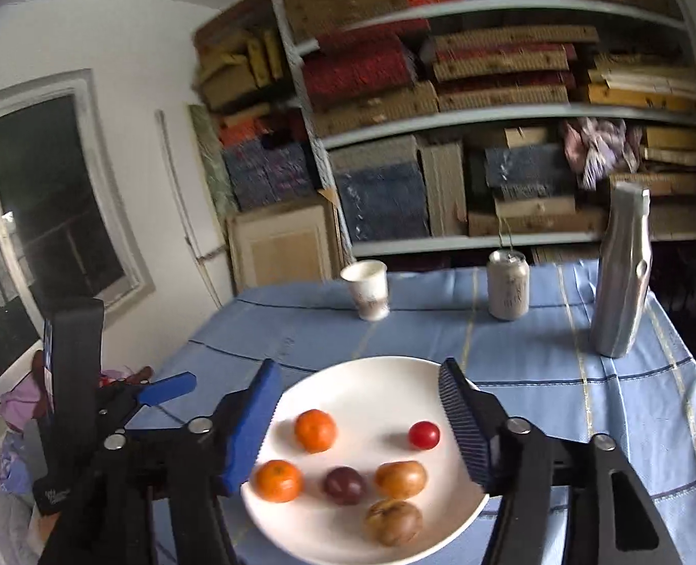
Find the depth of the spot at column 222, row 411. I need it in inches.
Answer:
Around 3.4 inches.
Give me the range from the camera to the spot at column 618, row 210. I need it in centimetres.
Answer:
23.5 centimetres from the camera.
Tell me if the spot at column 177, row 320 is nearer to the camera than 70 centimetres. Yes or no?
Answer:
No
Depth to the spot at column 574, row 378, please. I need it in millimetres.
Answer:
Looks like 285 millimetres.
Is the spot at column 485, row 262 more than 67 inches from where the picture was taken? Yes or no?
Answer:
No
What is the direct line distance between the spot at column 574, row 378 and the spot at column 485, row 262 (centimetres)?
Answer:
I'd say 104.3 centimetres.
